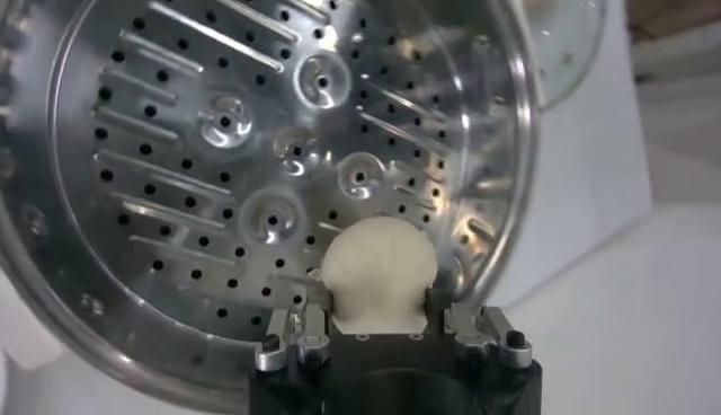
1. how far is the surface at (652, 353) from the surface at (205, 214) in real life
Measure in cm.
48.2
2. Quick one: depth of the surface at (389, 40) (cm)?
27.5
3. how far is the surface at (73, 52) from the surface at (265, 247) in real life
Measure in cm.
15.8
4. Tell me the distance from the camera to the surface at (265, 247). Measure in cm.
26.5
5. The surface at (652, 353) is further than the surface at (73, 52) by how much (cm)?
20.2
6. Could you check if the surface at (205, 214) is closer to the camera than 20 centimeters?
No.
